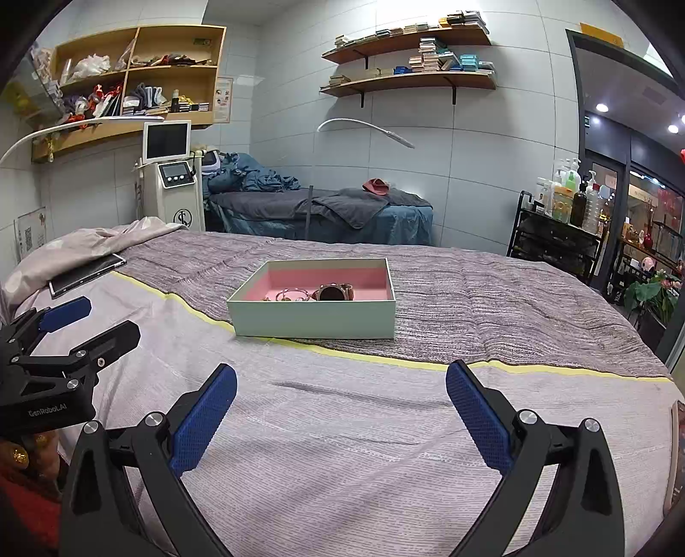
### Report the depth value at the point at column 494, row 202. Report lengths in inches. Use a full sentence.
The camera sees the point at column 494, row 202 at a depth of 46.8 inches.

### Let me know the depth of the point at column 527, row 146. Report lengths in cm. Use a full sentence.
The point at column 527, row 146 sits 94.5 centimeters from the camera.

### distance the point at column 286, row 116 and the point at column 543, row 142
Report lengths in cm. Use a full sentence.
distance from the point at column 286, row 116 to the point at column 543, row 142 is roughly 213.5 centimeters

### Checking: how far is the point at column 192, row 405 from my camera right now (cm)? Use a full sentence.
The distance between the lens and the point at column 192, row 405 is 7.4 centimeters.

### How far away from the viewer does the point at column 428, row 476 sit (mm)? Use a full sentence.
The depth of the point at column 428, row 476 is 132 millimeters.

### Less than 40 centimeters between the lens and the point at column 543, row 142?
No

